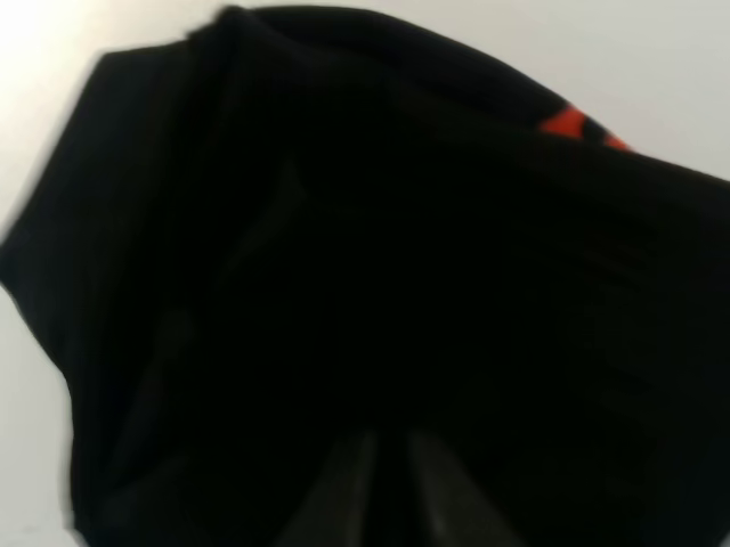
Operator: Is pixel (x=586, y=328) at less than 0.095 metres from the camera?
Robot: no
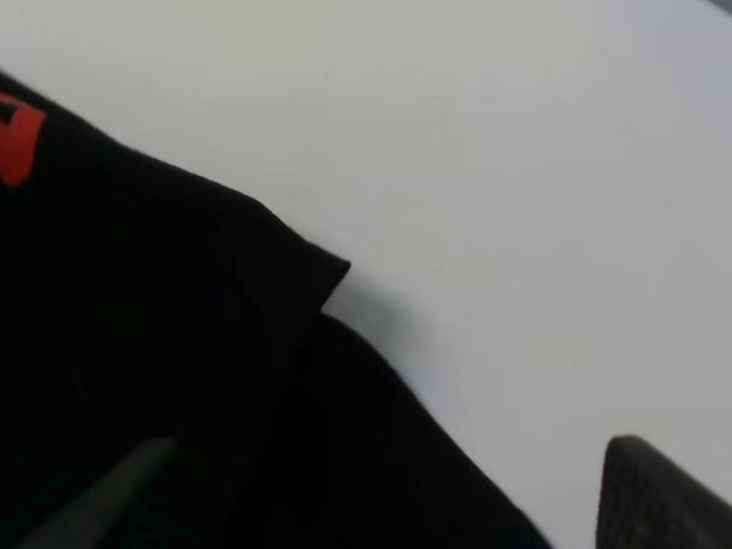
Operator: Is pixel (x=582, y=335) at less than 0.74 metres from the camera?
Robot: yes
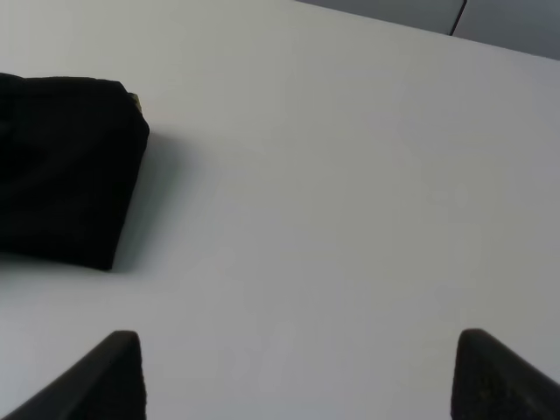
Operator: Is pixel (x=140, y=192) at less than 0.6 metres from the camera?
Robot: yes
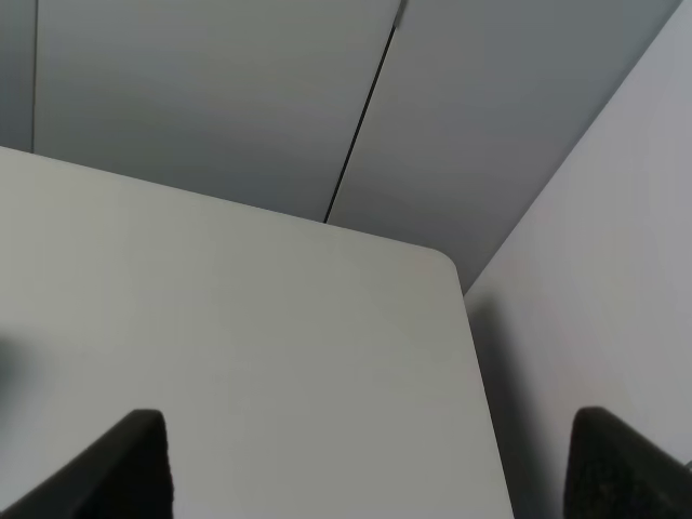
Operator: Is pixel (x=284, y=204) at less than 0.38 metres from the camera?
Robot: no
